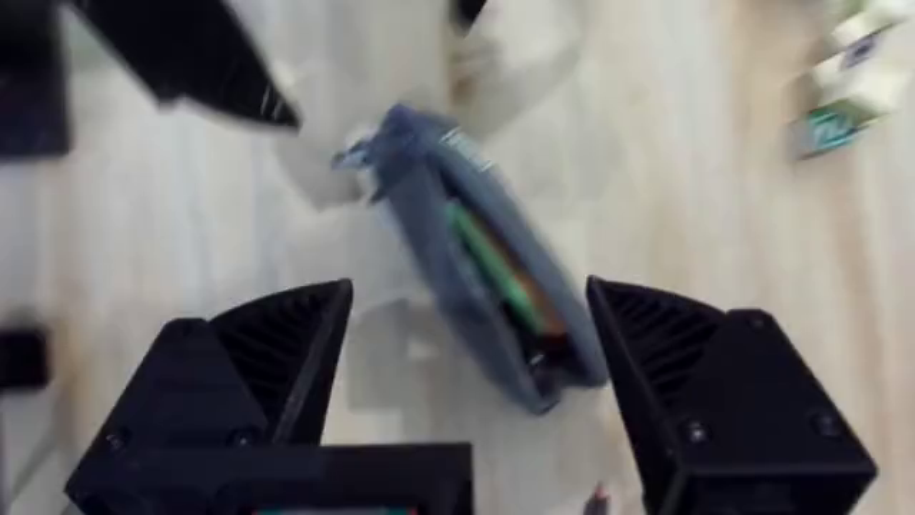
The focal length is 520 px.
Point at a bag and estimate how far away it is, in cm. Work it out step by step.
Position in the image: (496, 281)
Endpoints: (383, 122), (573, 385)
Span in pixels = sqrt((573 - 383)**2 + (385 - 122)**2) = 324 px
Real span ~ 22.3 cm
Depth = focal length * real span / span in pixels = 520 * 22.3 / 324 = 35.8 cm
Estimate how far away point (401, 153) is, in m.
0.33
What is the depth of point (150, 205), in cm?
39.4
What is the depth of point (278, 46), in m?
0.41
